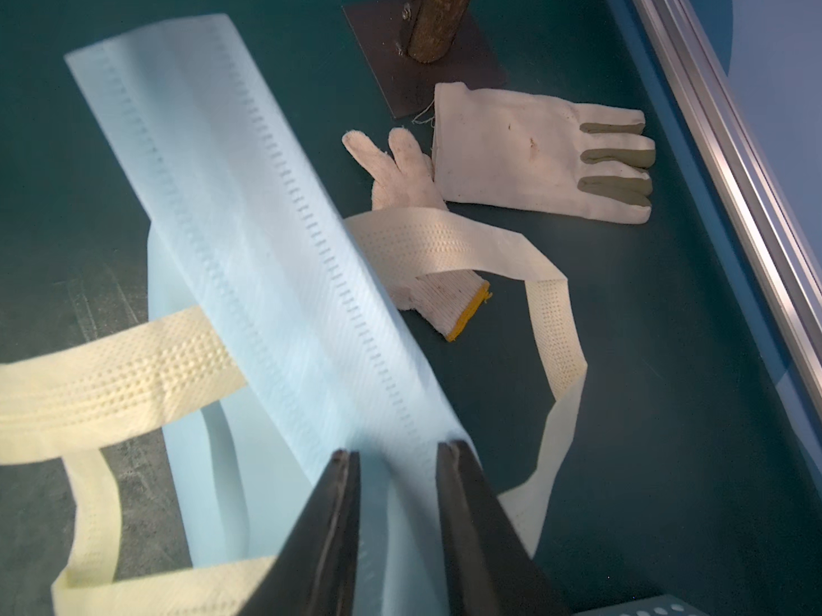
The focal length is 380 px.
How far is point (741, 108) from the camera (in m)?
0.384
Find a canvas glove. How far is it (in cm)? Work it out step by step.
Position in the image: (522, 158)
Edges: (535, 211), (549, 96)
Apparent span = √((549 - 535)² + (211 - 96)²) = 116 px
True span ≈ 13.2 cm
Depth = focal length · true span / apparent span = 380 · 13.2 / 116 = 43.2 cm
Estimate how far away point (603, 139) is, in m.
0.416
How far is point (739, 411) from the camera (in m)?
0.370
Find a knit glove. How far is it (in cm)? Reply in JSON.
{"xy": [411, 188], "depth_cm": 36.5}
